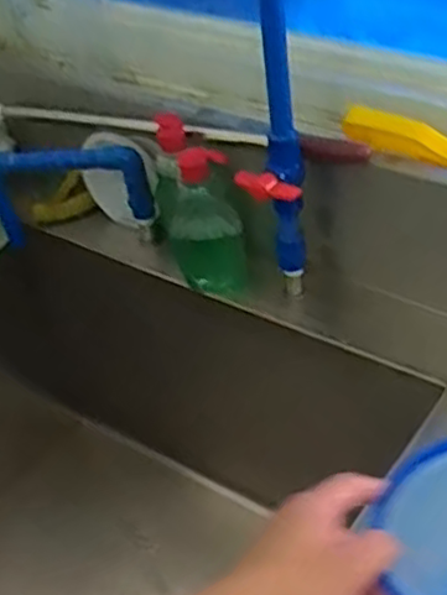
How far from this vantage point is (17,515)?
109.5cm

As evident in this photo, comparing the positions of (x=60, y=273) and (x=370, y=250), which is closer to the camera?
(x=370, y=250)

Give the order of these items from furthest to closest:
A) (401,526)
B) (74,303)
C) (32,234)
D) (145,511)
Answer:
(145,511), (74,303), (32,234), (401,526)

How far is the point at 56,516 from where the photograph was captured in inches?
44.28

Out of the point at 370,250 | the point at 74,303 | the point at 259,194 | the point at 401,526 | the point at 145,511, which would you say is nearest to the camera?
the point at 401,526

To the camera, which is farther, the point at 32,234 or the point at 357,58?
the point at 32,234

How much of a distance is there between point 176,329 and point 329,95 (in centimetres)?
42.8

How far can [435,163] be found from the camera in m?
0.703

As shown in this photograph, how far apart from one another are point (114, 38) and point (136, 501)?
66.5cm

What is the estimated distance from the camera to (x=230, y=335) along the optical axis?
3.608 feet

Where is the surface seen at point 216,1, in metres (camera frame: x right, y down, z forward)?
(-0.007, -0.445, 1.225)

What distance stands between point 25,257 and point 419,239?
480mm

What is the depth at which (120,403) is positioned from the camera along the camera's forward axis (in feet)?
3.675

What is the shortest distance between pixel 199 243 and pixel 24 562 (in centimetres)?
61.3

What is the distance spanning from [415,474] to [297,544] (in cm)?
11.1

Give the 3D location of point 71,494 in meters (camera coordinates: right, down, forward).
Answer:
(-0.230, 0.298, 1.130)

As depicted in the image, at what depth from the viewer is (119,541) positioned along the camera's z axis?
116.9cm

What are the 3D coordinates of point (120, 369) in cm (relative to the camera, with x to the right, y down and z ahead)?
(-14.8, 10.6, 110.7)

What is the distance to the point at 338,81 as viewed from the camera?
2.650ft

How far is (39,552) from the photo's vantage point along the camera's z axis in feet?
3.661

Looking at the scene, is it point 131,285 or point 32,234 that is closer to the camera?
point 32,234

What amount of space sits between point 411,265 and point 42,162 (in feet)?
1.354

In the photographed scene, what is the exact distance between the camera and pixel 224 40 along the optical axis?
1.131m
